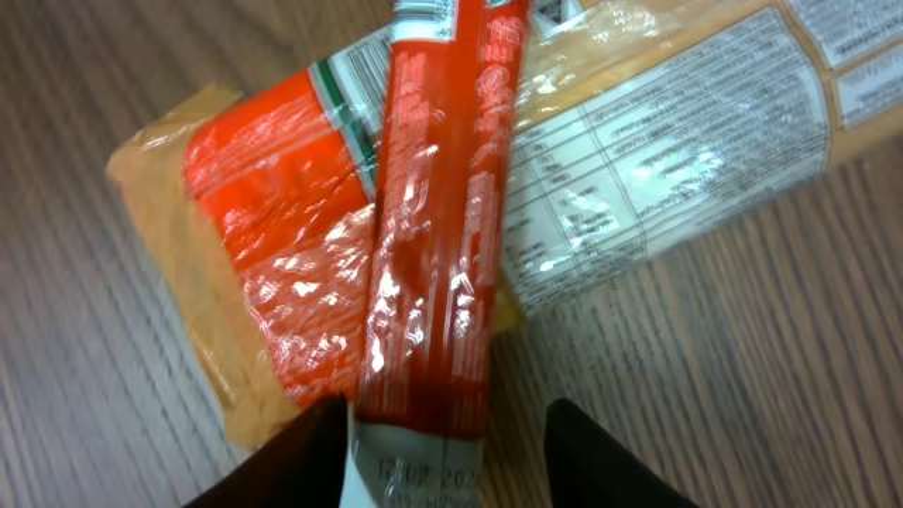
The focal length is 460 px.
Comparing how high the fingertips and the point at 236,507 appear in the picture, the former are higher.
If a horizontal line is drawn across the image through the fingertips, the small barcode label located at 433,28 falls above it.
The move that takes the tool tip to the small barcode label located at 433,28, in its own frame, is 0.003 m to the left, 0.074 m up and 0.034 m forward.
